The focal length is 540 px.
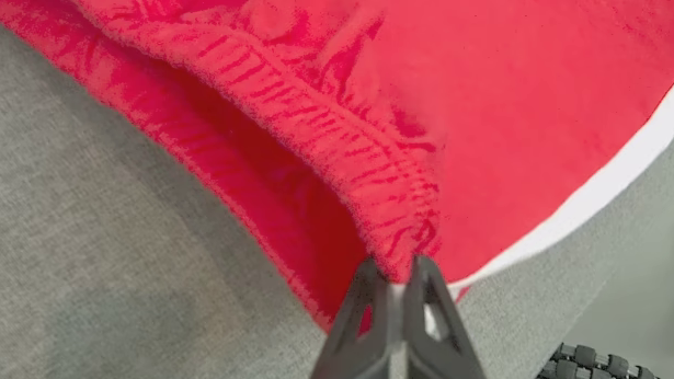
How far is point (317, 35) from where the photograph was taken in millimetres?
189

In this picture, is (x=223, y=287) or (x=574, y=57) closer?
(x=223, y=287)

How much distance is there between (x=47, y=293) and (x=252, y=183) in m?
0.071

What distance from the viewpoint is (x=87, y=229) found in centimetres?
17.5

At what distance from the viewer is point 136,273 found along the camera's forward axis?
17.9 centimetres

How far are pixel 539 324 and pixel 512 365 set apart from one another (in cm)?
3.1

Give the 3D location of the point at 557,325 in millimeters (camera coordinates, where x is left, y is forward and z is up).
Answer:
(-123, 286, -76)

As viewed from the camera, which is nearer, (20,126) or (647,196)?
(20,126)

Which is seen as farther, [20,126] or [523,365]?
[523,365]

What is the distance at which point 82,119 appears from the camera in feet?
0.598

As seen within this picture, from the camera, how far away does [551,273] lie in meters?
0.286

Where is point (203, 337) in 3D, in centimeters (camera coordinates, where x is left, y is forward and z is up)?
(4.6, 18.6, -5.2)

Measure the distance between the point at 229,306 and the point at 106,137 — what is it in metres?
0.070

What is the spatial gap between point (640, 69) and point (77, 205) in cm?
23.4

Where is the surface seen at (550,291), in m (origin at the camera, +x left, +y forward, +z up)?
(-0.118, 0.284, -0.056)

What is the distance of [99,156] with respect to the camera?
0.182 metres

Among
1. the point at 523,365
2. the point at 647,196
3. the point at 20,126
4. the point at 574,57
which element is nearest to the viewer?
the point at 20,126

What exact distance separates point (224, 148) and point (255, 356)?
0.077 metres

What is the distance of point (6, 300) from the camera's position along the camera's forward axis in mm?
161

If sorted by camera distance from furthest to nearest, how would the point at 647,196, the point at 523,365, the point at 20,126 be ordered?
the point at 647,196 > the point at 523,365 > the point at 20,126

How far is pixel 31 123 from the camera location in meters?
0.175

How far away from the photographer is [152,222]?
186 millimetres

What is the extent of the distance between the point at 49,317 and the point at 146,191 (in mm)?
49
